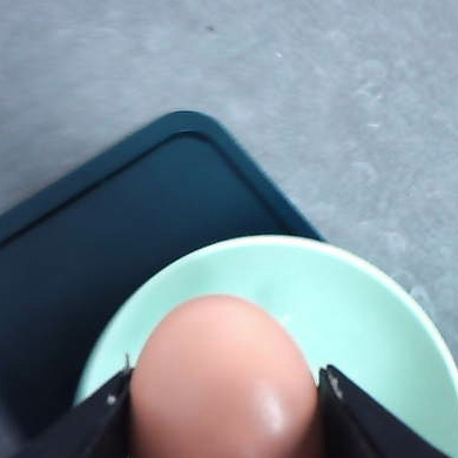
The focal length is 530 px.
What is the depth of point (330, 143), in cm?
30.2
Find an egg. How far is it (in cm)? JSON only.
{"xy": [229, 449], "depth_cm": 9.8}
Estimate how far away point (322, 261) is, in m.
0.215
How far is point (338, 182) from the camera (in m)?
0.293
